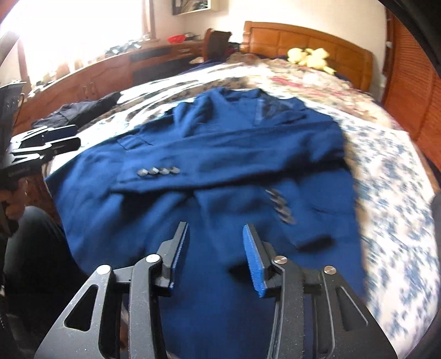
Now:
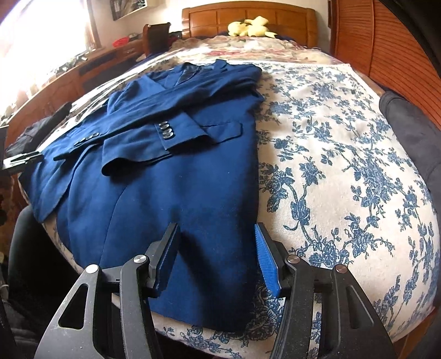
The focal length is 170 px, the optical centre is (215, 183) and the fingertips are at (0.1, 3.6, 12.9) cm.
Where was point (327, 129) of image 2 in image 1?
[395, 224]
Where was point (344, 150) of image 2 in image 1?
[403, 251]
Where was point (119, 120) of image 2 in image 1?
[208, 160]
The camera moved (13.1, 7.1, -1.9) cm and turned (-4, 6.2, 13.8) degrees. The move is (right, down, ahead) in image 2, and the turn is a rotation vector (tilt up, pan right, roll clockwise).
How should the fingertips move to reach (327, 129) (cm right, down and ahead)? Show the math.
Match in image 1: (395, 224)
Lens distortion: too large to triangulate
Depth by eye ≈ 22.1 cm
Right of the camera ≈ 18.0 cm
Down from the camera ≈ -8.7 cm
Offset = (right, down, depth) - fingertips = (18.0, -8.7, 22.1) - (0.1, 3.6, 12.9) = (17.9, -12.3, 9.2) cm
Between the fingers? no
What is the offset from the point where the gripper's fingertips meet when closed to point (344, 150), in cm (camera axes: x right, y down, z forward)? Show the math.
Match in image 1: (403, 251)
Lens distortion: too large to triangulate
Depth by eye ≈ 17.9 cm
Right of the camera ≈ 17.5 cm
Down from the camera ≈ -4.4 cm
Offset = (right, down, depth) - fingertips = (17.5, -4.4, 17.9) - (0.1, 3.6, 12.9) = (17.4, -8.0, 5.0) cm
Between the fingers? no
